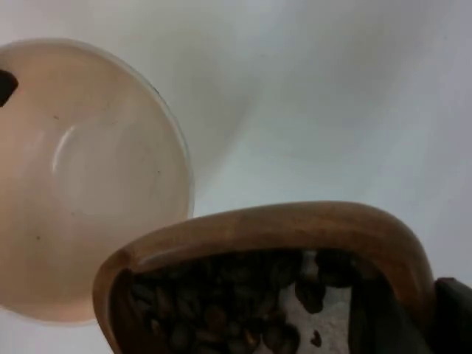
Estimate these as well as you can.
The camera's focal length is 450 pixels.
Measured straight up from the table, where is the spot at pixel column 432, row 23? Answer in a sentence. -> It's 0.0 cm up.
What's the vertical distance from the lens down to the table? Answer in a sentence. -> The camera is at 34.2 cm.
